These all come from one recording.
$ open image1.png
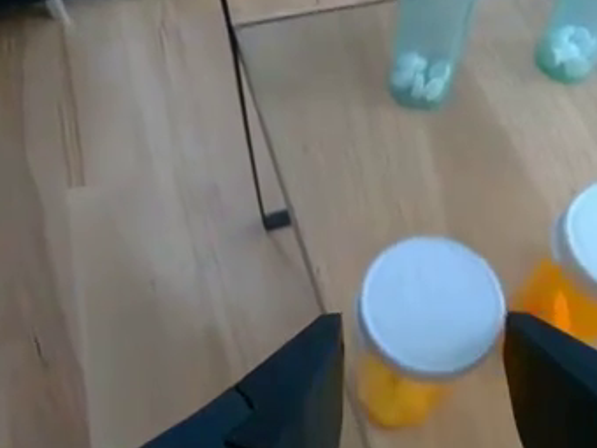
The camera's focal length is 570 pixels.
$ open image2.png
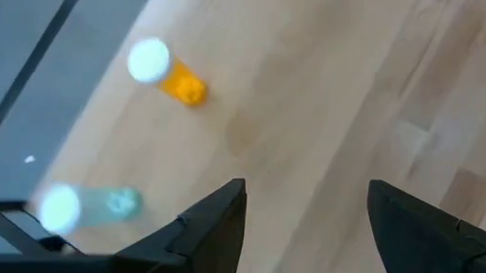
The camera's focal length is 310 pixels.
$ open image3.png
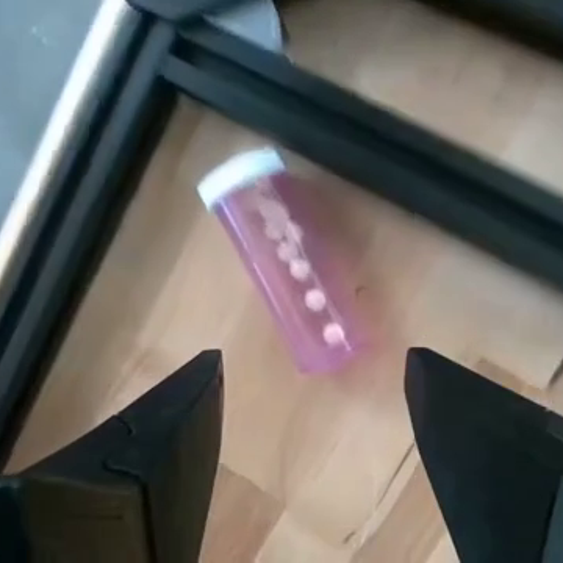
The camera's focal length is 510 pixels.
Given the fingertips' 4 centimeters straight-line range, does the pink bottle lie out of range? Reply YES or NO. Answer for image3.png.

YES

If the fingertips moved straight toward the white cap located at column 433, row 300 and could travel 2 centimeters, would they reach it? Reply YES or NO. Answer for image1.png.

YES

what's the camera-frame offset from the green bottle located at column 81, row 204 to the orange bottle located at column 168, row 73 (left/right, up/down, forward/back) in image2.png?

right: 4.5 centimeters / up: 7.5 centimeters / forward: 1.0 centimeters

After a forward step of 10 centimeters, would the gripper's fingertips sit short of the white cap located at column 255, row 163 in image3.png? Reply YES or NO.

NO

